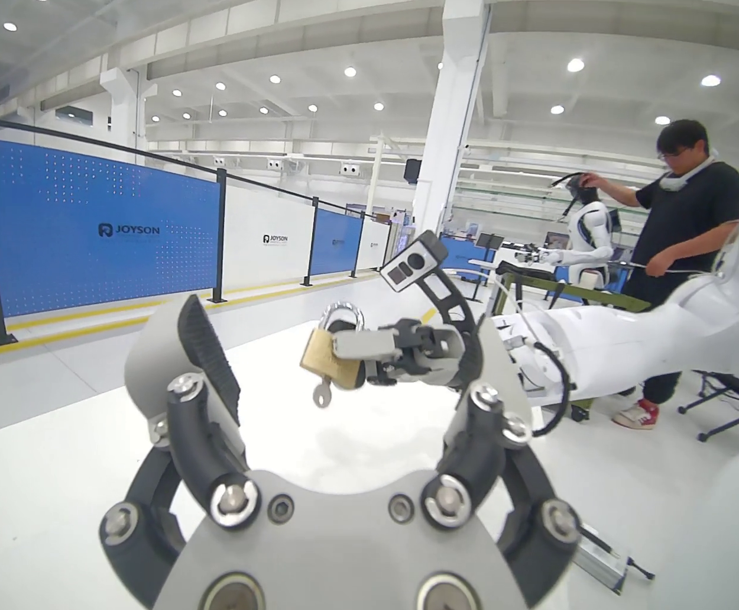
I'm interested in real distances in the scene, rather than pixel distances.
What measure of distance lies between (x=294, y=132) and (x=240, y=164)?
1.626m

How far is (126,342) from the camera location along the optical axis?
1528 millimetres

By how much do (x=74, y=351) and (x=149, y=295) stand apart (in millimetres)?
734

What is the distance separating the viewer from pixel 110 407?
339mm

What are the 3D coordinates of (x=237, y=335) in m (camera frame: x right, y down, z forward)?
(-0.951, 0.221, 1.970)

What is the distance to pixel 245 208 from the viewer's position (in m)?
2.629

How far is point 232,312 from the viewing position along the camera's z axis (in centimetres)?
235.4

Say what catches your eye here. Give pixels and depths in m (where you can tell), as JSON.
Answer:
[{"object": "padlock", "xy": [327, 362], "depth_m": 0.204}, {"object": "small silver key", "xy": [322, 397]}]

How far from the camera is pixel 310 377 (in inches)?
20.72

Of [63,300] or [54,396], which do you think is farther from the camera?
[63,300]

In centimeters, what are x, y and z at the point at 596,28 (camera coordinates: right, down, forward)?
(376.6, -455.6, 438.4)

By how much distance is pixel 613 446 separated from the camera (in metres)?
1.633

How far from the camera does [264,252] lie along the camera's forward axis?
3025mm

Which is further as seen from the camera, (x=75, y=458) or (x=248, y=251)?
(x=248, y=251)

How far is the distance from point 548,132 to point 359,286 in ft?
18.767

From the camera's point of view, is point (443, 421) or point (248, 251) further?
point (248, 251)

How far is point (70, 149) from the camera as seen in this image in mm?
1349

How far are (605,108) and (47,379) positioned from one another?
29.282 feet
